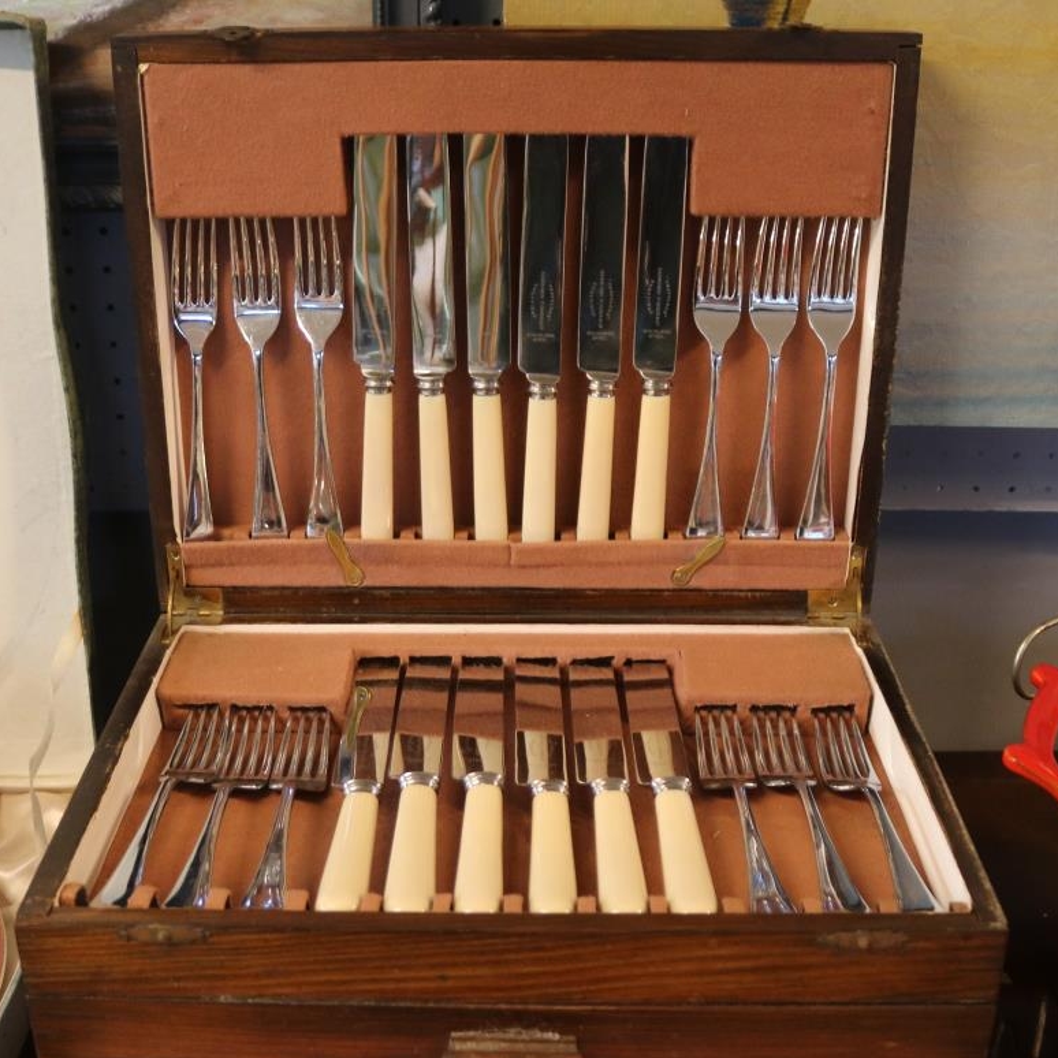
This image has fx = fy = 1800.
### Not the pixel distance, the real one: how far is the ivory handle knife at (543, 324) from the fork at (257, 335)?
15.7 centimetres

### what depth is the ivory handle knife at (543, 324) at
98.8 centimetres

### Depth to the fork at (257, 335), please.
99.1 centimetres

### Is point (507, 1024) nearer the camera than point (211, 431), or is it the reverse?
point (507, 1024)

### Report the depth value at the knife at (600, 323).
99.1 centimetres

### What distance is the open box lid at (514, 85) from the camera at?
92.8 centimetres

